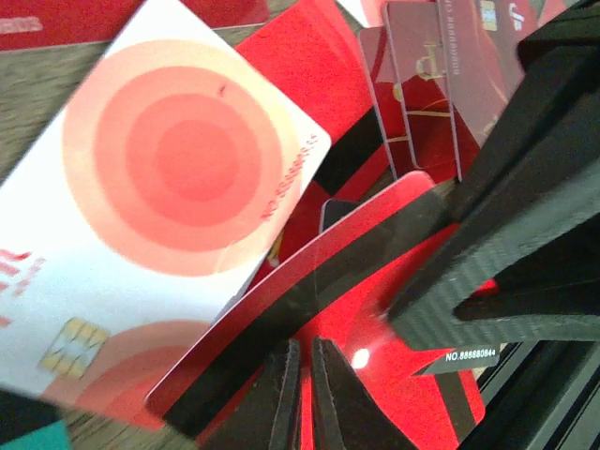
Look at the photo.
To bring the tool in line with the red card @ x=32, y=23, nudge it left.
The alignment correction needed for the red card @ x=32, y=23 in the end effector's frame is 55 millimeters left and 78 millimeters up.
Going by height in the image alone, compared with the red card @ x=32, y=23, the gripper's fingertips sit lower.
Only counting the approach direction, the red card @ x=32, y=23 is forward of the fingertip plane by 12 millimeters.
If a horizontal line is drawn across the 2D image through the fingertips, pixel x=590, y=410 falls below it.
